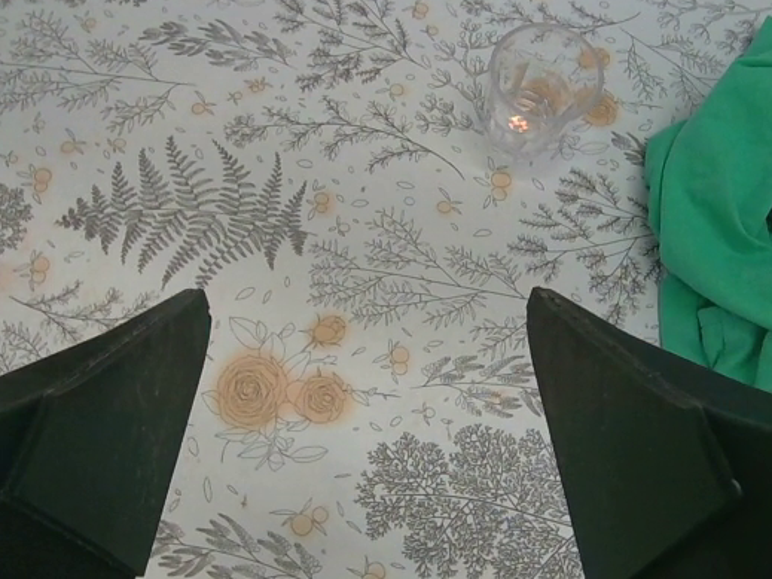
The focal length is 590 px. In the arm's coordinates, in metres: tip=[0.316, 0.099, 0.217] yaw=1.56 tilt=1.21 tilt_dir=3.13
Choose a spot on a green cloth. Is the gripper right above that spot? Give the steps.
Green cloth: pixel (747, 177)
Going straight down, the gripper lands at: (366, 378)
Gap right in the image ≈ 0.210 m
Gap up in the image ≈ 0.104 m
Image right, in the arm's axes = (cos(yaw), sin(yaw)) = (cos(1.56), sin(1.56)) = (0.011, 1.000)
Image up, in the arm's axes = (-sin(yaw), cos(yaw)) = (-1.000, 0.011)
Move = gap right × image right + gap up × image up = 0.210 × (0.011, 1.000) + 0.104 × (-1.000, 0.011) = (-0.102, 0.211) m
Target = tip + move = (0.316, 0.099) + (-0.102, 0.211) = (0.214, 0.310) m
Length of the move = √((-0.102)² + 0.211²) = 0.234 m
Lined up (within 0.02 m)? 0.234 ≥ 0.02, so no
